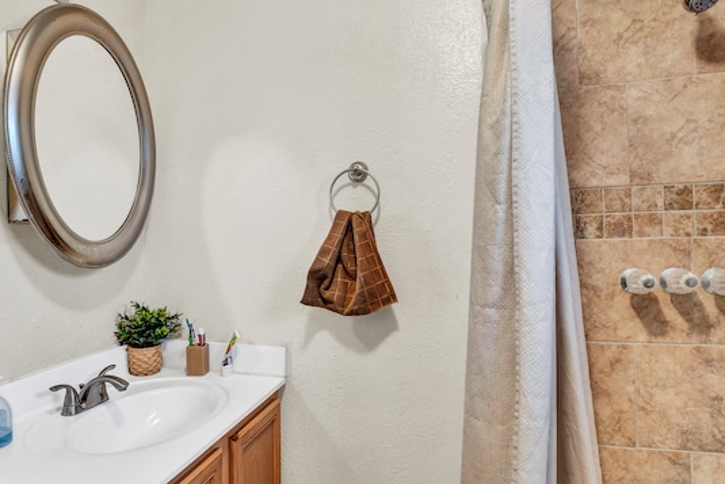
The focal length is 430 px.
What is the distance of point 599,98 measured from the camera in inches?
51.3

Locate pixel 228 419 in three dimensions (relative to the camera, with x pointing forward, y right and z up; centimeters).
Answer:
(109, -35, -47)

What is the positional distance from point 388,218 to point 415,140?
269 mm

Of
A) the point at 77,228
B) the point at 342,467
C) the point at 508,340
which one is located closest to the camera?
the point at 508,340

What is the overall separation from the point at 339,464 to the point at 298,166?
1.03 m

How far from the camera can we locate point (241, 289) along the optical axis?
1504mm

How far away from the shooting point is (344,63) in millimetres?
1454

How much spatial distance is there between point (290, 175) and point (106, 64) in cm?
67

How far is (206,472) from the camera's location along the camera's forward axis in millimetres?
979

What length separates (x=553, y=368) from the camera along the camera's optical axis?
0.97 metres

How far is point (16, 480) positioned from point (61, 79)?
1.01 metres

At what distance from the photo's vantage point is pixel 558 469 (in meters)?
1.18

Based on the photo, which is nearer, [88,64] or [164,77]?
[88,64]

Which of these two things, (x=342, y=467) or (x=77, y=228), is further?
(x=342, y=467)

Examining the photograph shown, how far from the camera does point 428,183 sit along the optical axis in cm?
140

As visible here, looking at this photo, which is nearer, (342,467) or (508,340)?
(508,340)

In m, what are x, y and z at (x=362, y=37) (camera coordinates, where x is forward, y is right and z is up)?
(1.45, 0.00, 0.68)

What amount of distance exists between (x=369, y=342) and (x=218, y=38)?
1205 mm

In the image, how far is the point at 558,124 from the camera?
43.7 inches

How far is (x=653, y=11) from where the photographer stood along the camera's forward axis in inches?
50.2

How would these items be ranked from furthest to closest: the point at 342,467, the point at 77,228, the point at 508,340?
1. the point at 342,467
2. the point at 77,228
3. the point at 508,340

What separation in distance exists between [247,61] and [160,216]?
65 centimetres

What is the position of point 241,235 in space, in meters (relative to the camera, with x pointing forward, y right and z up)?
(1.51, -0.43, 0.02)
